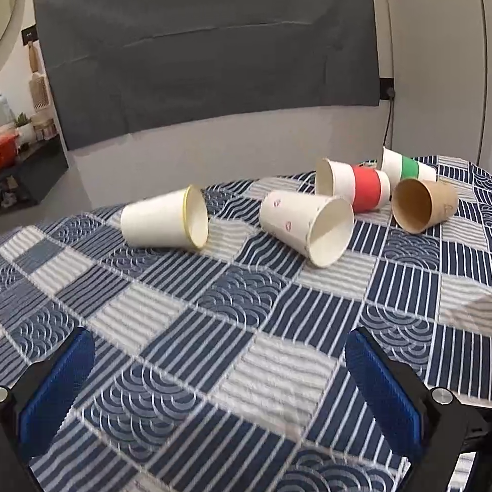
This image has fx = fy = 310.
To push the green-banded cup at <407, 167> off the farther of the photo's left and right edges, which side of it do I poke, left or right?
Right.

If the arm was aimed at the plain white cup at <164, 219> but stopped at the green-banded cup at <407, 167>, on which side of its target did it miss, left or right?
Right.

Answer false or true: the brown cup at <424, 205> is to the right of the grey covered screen.
True.

Drawing a vertical divider line midway between the red-banded cup at <354, 185> and the grey covered screen, which side of it is the grey covered screen on, left or right?
Left.

Facing the camera, which way do I nudge the red-banded cup at <354, 185> so it gets nearer the plain white cup at <164, 219>, my right or left?
Right.

For a time-of-flight sensor at the lens, would the grey covered screen or the brown cup at <424, 205> return its echo later? Answer the grey covered screen or the brown cup at <424, 205>.
The grey covered screen.

